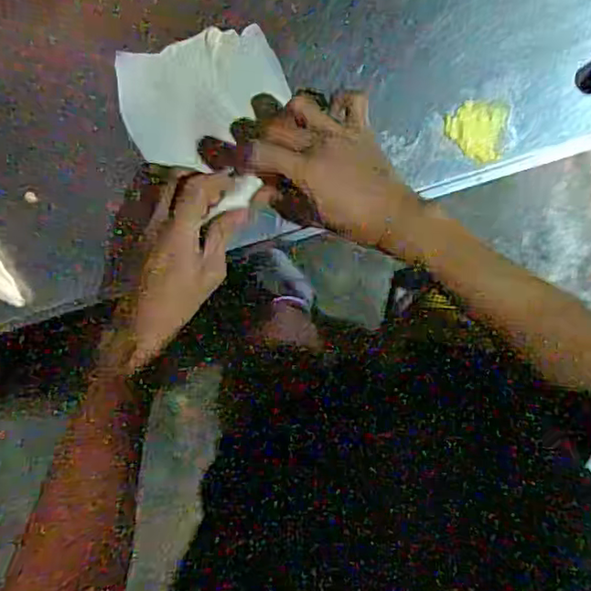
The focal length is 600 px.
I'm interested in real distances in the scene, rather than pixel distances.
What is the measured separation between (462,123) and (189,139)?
23.5cm

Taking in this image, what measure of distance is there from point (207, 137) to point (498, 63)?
0.846 feet

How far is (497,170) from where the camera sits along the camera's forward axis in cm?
50.8

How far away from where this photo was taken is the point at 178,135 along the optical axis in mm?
529

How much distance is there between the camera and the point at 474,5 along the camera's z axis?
19.07 inches

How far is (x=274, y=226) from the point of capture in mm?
525

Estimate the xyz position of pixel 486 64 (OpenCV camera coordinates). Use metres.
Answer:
(0.164, -0.198, 0.499)

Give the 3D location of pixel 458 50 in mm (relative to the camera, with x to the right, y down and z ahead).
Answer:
(140, -207, 496)

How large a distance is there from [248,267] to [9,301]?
21.4 cm

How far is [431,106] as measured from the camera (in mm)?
510

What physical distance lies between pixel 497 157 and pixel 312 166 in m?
0.161

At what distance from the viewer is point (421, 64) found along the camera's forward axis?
0.508 meters

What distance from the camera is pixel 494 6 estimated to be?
1.597 ft

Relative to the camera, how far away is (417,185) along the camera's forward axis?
1.687 feet

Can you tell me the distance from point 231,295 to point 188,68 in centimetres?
19.4

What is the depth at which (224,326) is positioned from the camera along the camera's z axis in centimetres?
51.6

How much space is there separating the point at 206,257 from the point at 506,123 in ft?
0.921

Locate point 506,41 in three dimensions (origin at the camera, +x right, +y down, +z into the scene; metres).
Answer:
(0.182, -0.217, 0.498)
